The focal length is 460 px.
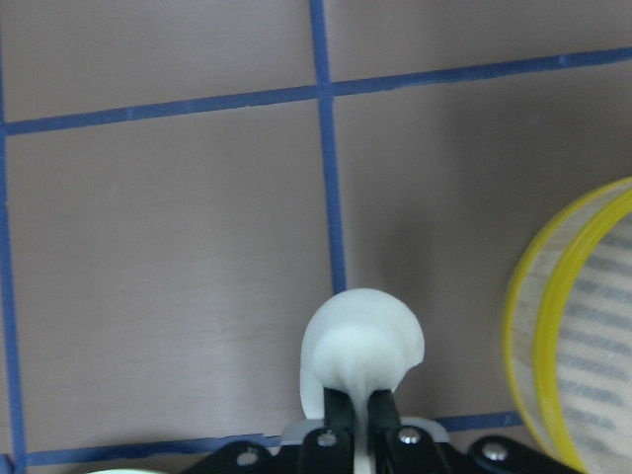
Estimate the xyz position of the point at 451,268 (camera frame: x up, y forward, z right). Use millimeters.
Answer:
(-21, 322, 94)

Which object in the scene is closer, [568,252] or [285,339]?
[568,252]

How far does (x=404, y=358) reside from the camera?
178mm

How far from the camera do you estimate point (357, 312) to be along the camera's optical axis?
17.9 cm

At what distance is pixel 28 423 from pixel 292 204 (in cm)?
25.9

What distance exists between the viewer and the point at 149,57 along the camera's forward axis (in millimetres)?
337

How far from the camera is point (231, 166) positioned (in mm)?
333

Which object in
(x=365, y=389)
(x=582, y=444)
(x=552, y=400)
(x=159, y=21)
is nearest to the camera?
(x=365, y=389)

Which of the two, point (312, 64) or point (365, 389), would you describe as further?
point (312, 64)

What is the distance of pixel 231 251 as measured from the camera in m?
0.334

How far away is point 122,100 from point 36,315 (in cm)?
17.4

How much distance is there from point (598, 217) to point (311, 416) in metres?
0.213

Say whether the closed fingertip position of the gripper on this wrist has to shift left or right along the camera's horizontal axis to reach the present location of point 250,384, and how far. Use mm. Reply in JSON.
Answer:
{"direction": "left", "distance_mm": 62}

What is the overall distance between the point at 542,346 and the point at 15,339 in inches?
14.49

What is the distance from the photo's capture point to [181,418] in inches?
13.23

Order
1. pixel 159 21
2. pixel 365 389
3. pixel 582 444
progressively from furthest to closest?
pixel 159 21, pixel 582 444, pixel 365 389

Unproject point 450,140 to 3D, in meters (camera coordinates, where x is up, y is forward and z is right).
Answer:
(0.069, 0.322, 0.093)

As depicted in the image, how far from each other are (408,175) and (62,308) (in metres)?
0.274

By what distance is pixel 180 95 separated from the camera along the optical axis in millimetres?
336

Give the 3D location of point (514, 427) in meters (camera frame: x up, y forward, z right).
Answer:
(-0.131, 0.318, 0.137)

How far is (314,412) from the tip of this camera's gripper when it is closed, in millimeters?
23

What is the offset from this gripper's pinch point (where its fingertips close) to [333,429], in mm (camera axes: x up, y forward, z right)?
(8, -42, -9)

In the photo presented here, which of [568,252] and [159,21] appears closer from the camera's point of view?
[568,252]

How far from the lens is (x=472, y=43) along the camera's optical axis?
320 mm

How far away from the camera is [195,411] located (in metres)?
0.335

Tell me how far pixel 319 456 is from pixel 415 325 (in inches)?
3.60

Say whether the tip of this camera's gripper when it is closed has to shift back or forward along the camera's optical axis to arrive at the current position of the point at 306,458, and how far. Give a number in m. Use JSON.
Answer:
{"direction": "back", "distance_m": 0.053}
